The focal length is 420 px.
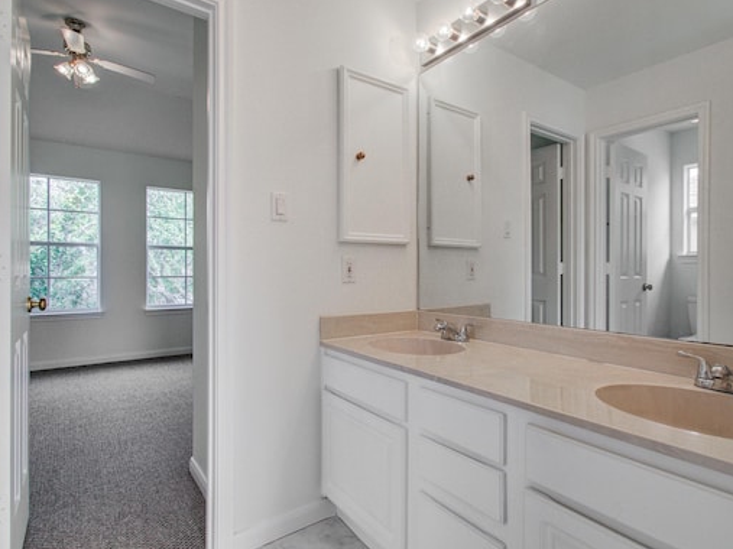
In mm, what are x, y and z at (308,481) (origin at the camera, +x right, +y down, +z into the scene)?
(-244, 903, 1868)

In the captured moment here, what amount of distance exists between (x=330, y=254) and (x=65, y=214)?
14.3 feet

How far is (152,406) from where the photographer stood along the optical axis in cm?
350

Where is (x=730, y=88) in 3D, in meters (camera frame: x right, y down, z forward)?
(1.03, -0.52, 1.11)

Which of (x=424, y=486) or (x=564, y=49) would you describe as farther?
(x=564, y=49)

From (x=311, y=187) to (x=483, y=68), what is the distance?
971mm

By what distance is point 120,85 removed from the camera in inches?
176

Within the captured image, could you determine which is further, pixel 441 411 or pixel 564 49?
pixel 564 49

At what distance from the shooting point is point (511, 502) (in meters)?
1.03

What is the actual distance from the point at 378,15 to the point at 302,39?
0.47 meters

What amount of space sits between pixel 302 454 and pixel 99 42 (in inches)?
141

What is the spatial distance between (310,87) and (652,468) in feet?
5.87

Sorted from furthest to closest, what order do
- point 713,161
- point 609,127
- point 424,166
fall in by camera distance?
point 424,166
point 609,127
point 713,161

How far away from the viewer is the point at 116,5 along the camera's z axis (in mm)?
2901

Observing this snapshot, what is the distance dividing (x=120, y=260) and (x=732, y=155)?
559 cm

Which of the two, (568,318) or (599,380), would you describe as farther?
(568,318)

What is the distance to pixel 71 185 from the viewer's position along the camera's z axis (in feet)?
16.1

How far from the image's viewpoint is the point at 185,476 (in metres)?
2.32

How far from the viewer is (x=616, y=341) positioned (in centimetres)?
135

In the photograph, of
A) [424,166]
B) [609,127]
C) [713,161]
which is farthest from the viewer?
[424,166]

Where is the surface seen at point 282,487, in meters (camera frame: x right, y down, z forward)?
(-0.34, 0.89, 1.80)

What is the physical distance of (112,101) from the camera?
4.59 metres

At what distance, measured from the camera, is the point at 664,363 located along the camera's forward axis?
122 centimetres
